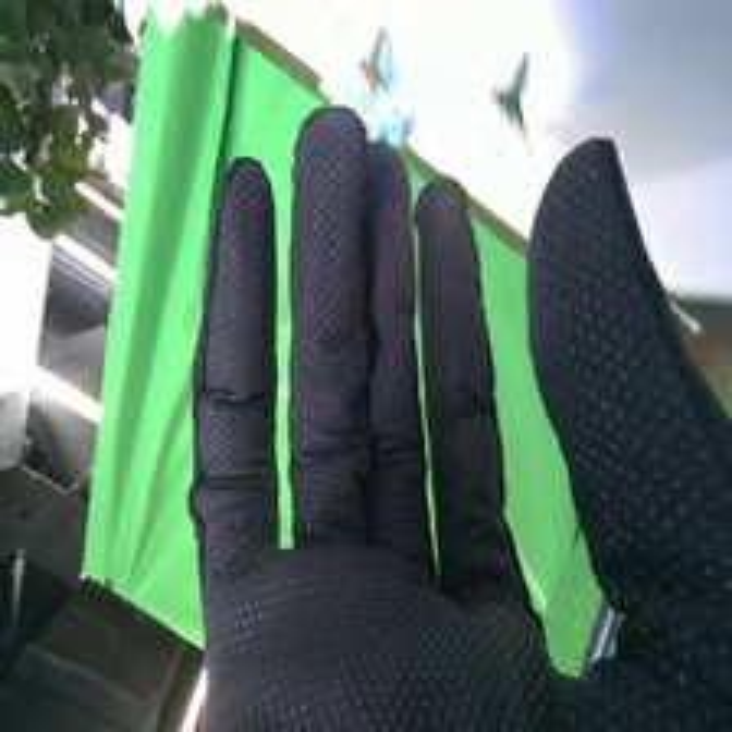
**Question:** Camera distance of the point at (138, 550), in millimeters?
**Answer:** Approx. 1138mm

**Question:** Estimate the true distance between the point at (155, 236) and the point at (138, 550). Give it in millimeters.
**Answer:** Approx. 548mm

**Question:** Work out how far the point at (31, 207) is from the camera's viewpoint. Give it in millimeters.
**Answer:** Approx. 2291mm

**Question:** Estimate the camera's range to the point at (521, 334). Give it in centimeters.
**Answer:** Approx. 111cm

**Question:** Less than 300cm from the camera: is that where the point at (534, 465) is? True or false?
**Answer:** True

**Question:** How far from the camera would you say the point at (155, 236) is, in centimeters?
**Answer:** Approx. 112cm

